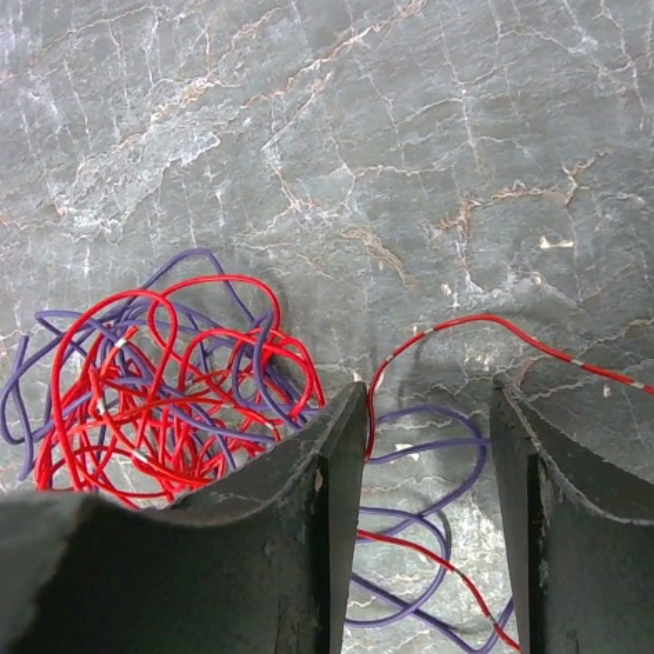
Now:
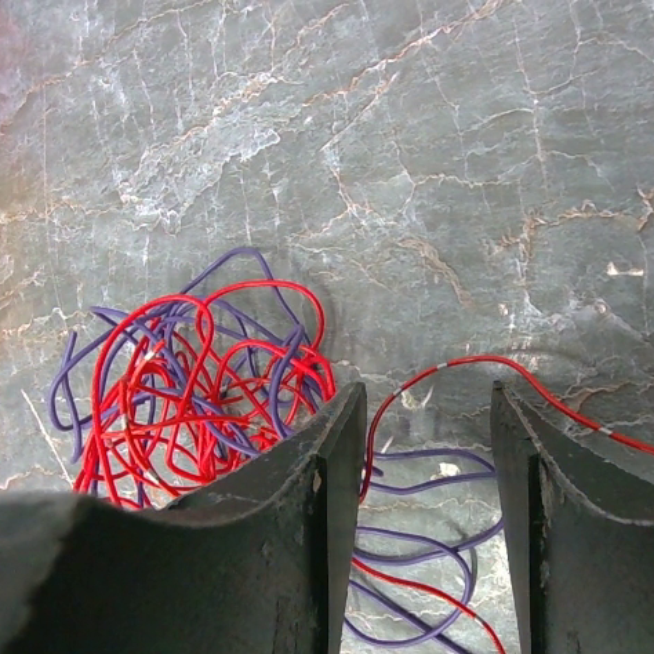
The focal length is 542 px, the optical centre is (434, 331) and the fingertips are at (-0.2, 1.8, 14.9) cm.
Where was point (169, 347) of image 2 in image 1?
[120, 354]
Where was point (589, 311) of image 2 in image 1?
[526, 283]
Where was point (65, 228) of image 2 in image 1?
out of view
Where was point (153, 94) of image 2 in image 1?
[87, 104]
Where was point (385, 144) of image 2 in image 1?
[324, 140]
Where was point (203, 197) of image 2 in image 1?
[145, 204]
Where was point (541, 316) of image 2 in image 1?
[482, 293]
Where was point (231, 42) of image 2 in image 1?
[165, 49]
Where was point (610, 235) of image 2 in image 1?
[540, 211]
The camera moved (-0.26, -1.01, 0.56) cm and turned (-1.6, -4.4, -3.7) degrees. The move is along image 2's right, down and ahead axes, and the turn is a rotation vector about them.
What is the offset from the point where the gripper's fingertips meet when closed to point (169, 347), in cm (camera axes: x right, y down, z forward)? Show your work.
Same point in image 1: (120, 354)
Lens distortion: small
Corrected for the turn = (120, 354) rotated by (1.6, 4.4, 3.7) degrees = (173, 320)
Shift in y = 320 - 347 = -27 px
Pixels from centre = 320 - 331 = -11 px
Depth = (focal length × move down - pixels from centre × move ahead) / shift = (542 × (-1.01) - (-11) × 0.56) / (-27) = (-547.42 - (-6.16)) / (-27) = -541.26 / (-27) = 20.0 cm
Right of the camera = (x - centre x) × depth / focal length = (169 - 434) × 20.0 / 542 = -9.8 cm
Down from the camera = (y - centre y) × depth / focal length = (347 - 331) × 20.0 / 542 = 0.6 cm
From the fingertips = (right, down, depth) - fingertips = (-9.8, 0.6, 20.0) - (-0.2, 1.8, 14.9) = (-9.6, -1.2, 5.1) cm
Between the fingers? no
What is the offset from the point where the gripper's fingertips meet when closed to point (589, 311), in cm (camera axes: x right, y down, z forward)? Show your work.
Same point in image 1: (526, 283)
Lens distortion: small
Corrected for the turn = (526, 283) rotated by (1.6, 4.4, 3.7) degrees = (573, 274)
Shift in y = 274 - 311 = -37 px
Pixels from centre = 274 - 331 = -57 px
Depth = (focal length × move down - pixels from centre × move ahead) / shift = (542 × (-1.01) - (-57) × 0.56) / (-37) = (-547.42 - (-31.92)) / (-37) = -515.5 / (-37) = 13.9 cm
Right of the camera = (x - centre x) × depth / focal length = (589 - 434) × 13.9 / 542 = 4.0 cm
Down from the camera = (y - centre y) × depth / focal length = (311 - 331) × 13.9 / 542 = -0.5 cm
From the fingertips = (right, down, depth) - fingertips = (4.0, -0.5, 13.9) - (-0.2, 1.8, 14.9) = (4.2, -2.3, -1.0) cm
Between the fingers? no
